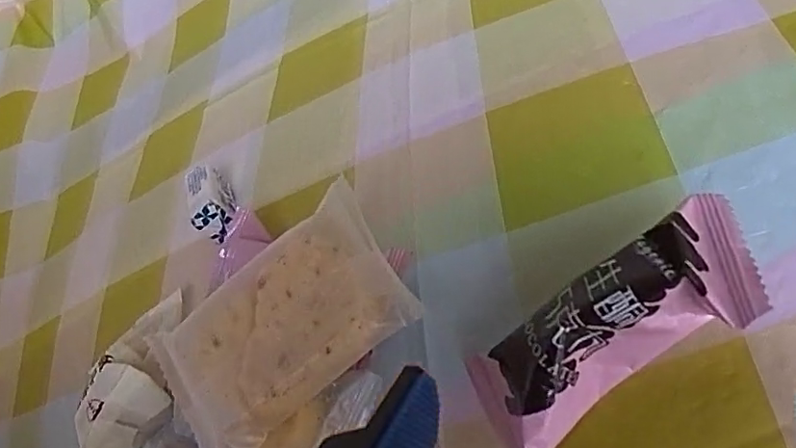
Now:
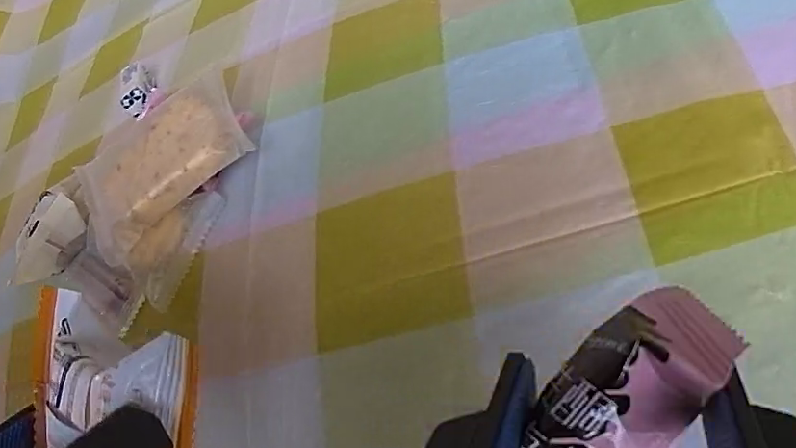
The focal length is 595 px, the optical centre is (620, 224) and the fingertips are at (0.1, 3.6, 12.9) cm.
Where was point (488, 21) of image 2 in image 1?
[717, 112]
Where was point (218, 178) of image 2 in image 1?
[372, 354]
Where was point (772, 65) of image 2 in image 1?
out of view
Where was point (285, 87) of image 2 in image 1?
[436, 204]
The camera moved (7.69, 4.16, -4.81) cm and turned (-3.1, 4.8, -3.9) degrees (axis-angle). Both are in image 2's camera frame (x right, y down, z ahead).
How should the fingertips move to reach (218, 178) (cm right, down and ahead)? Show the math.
Same point in image 1: (372, 354)
Lens distortion: too large to triangulate
Estimated depth ≈ 20.9 cm
Right of the camera ≈ -17.0 cm
Down from the camera ≈ -1.9 cm
From the fingertips = (right, down, depth) - fingertips = (-17.0, -1.9, 20.9) - (0.1, 3.6, 12.9) = (-17.1, -5.5, 8.0) cm
Between the fingers? no
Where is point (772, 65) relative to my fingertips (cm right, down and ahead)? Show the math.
Same point in image 1: out of view, so can't triangulate
Estimated depth ≈ 21.6 cm
Right of the camera ≈ 5.8 cm
Down from the camera ≈ -6.1 cm
From the fingertips = (right, down, depth) - fingertips = (5.8, -6.1, 21.6) - (0.1, 3.6, 12.9) = (5.7, -9.7, 8.7) cm
Between the fingers? no
